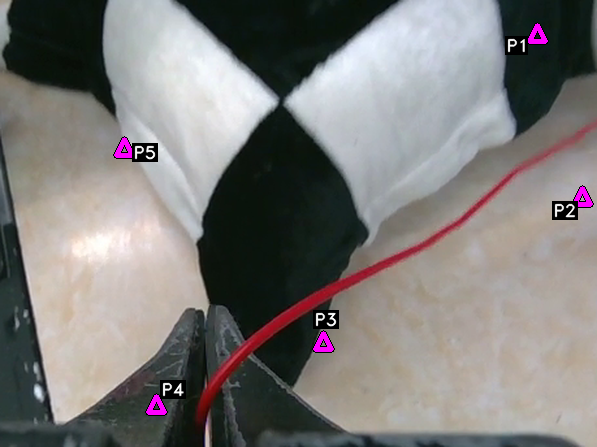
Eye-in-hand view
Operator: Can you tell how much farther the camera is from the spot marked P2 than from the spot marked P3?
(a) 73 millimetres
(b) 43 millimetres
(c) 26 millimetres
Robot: (a) 73 millimetres
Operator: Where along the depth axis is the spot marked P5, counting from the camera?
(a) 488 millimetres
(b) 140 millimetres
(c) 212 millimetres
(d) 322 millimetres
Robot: (a) 488 millimetres
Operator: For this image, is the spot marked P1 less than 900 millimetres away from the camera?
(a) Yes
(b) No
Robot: (a) Yes
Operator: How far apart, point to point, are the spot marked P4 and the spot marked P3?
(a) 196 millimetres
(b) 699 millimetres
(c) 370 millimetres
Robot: (c) 370 millimetres
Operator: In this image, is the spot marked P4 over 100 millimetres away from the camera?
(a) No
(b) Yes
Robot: (a) No
